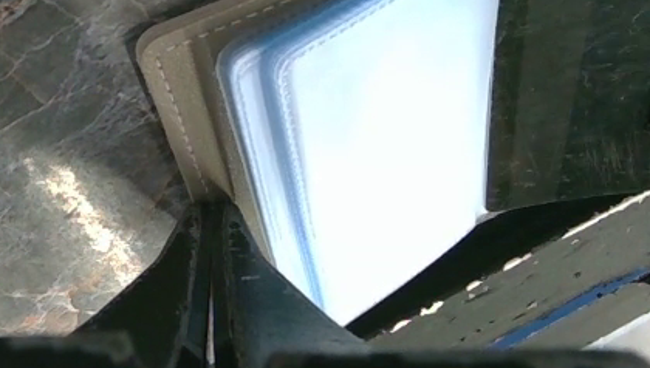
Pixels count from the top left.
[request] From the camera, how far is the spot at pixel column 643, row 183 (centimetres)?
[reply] 19.0cm.
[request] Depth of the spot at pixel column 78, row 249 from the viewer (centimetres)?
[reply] 13.9cm.
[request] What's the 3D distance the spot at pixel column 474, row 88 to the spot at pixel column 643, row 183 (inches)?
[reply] 2.6in.
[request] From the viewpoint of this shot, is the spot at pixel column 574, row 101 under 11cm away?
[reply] No.
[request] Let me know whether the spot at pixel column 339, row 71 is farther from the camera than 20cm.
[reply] No.
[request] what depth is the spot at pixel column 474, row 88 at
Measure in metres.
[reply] 0.153m.
